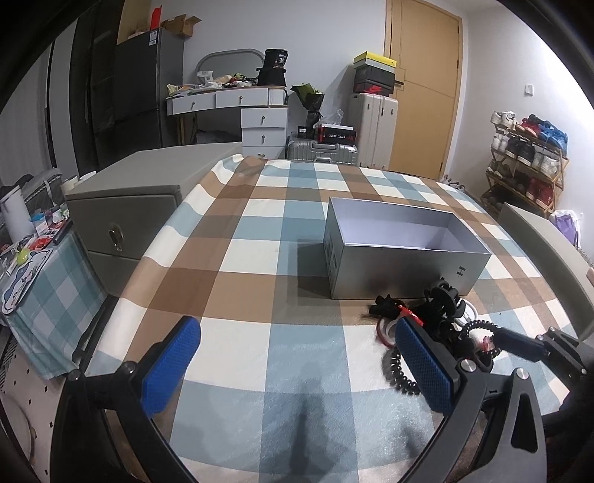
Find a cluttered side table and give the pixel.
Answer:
(26, 253)

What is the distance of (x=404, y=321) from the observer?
0.100 m

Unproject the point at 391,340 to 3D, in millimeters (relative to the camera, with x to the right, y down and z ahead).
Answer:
(82, 76, 177)

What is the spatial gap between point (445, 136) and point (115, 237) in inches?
108.89

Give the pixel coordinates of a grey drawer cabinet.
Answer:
(126, 212)

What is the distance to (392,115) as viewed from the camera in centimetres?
137.4

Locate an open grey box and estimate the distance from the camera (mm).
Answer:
[401, 253], 184 mm

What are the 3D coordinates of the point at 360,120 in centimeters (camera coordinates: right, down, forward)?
(46.8, -99.1, 144.3)

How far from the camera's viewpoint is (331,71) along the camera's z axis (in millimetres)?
1554

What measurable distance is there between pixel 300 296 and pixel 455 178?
102.55 inches

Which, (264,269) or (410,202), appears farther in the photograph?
(410,202)

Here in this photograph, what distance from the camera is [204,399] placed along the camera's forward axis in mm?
131

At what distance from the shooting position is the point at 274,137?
155.7 cm

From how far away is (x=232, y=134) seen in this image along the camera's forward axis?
1.816 metres

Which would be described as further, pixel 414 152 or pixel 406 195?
pixel 414 152

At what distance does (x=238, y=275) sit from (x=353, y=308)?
4.85 inches

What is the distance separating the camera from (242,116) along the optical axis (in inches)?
56.43

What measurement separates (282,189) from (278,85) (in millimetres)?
1463

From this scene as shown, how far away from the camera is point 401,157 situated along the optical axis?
205.5 centimetres

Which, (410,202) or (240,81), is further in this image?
(240,81)
